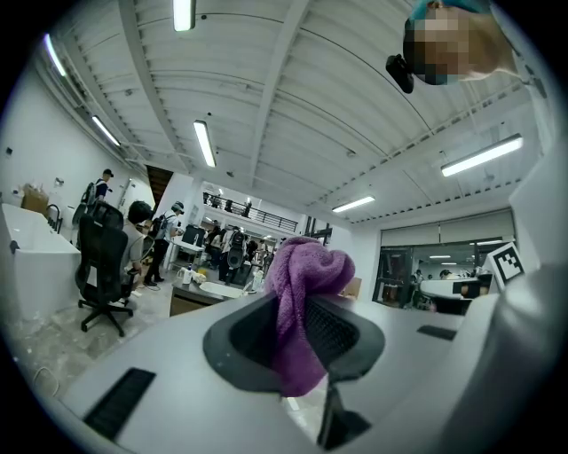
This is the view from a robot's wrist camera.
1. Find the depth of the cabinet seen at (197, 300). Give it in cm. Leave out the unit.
81.2
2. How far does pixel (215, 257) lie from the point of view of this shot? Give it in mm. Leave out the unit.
3408
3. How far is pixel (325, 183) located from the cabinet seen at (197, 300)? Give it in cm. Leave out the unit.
282.5
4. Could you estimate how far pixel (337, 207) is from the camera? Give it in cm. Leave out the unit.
299.3
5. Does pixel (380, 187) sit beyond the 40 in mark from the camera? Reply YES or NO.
YES
